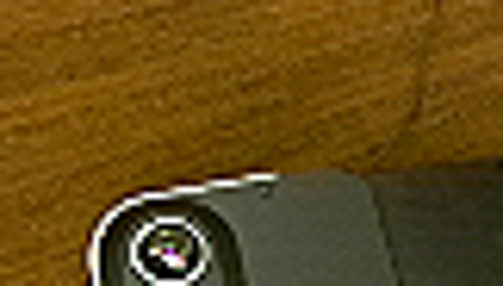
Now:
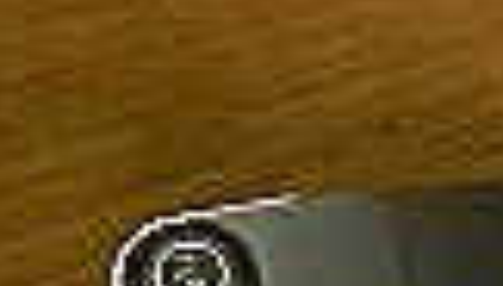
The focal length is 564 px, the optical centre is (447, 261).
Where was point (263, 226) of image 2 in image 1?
[243, 205]
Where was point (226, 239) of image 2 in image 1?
[202, 214]
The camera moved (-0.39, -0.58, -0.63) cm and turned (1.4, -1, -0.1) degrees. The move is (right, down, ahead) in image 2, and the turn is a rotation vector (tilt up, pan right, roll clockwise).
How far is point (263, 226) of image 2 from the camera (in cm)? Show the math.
Match in image 1: (243, 205)
Lens distortion: small
Without the rotation = (243, 205) rotated by (-1.4, 1, 0.1) degrees = (255, 219)
Shift in x = 255 - 263 = -8 px, too small to triangulate
Depth by eye ≈ 48.0 cm
